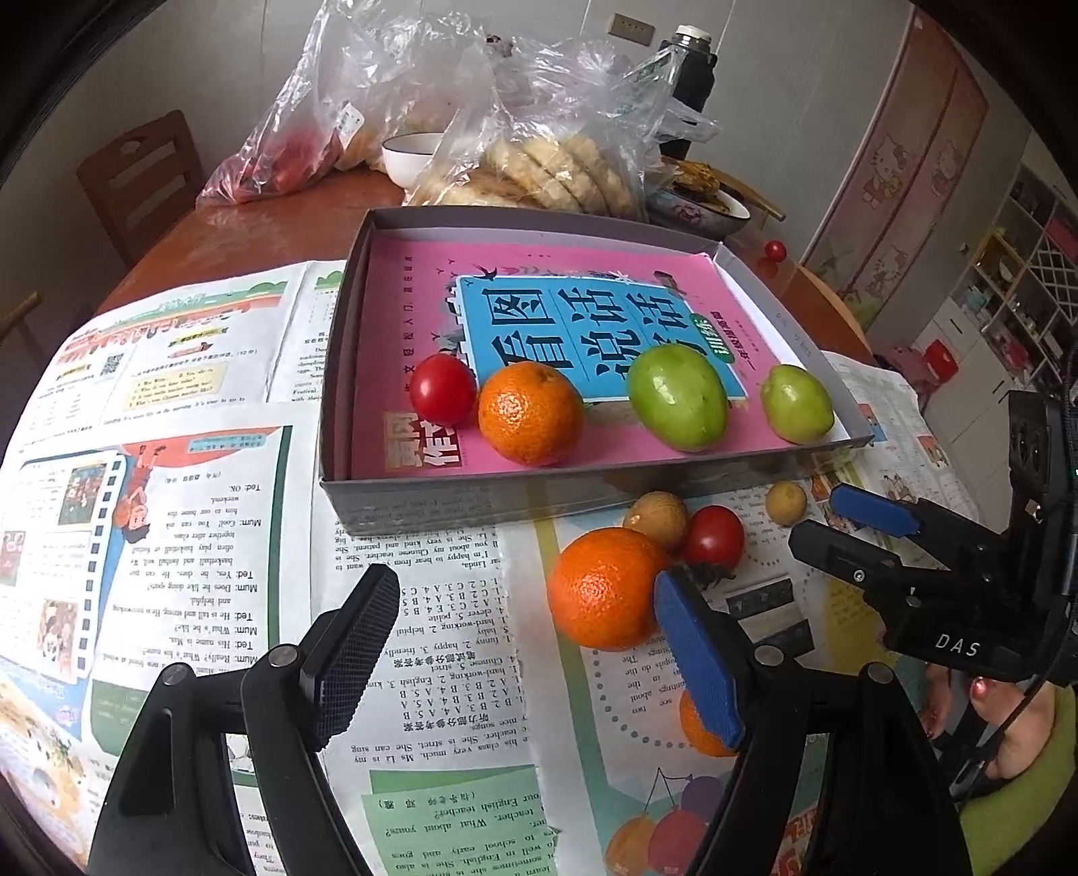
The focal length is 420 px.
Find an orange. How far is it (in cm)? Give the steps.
Pixel: (529, 405)
Edges: (492, 375), (569, 452)
Span in pixels = sqrt((569 - 492)^2 + (452 - 375)^2) = 109 px
True span: about 4.2 cm
Depth = focal length * true span / span in pixels = 420 * 4.2 / 109 = 16.2 cm
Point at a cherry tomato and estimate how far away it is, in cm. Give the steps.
Pixel: (443, 385)
Edges: (433, 423), (453, 355)
Span in pixels = sqrt((453 - 433)^2 + (423 - 355)^2) = 71 px
True span: about 2.9 cm
Depth = focal length * true span / span in pixels = 420 * 2.9 / 71 = 17.2 cm
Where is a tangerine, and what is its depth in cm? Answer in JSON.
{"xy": [701, 740], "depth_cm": 11.0}
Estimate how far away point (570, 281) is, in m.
0.265
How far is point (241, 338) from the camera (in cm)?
20.1
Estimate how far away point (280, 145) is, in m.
0.286
